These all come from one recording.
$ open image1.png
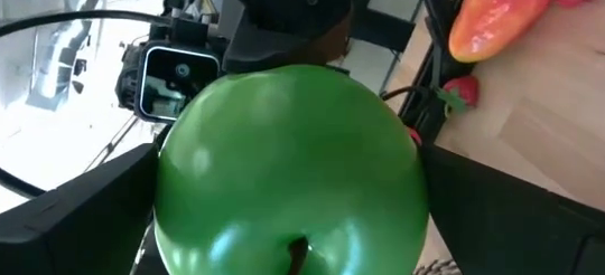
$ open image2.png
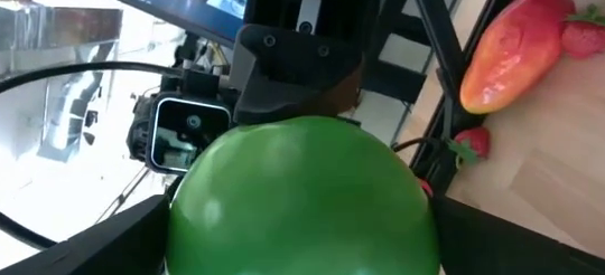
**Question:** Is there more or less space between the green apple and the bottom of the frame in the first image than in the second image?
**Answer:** more

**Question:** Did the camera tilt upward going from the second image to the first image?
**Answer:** no

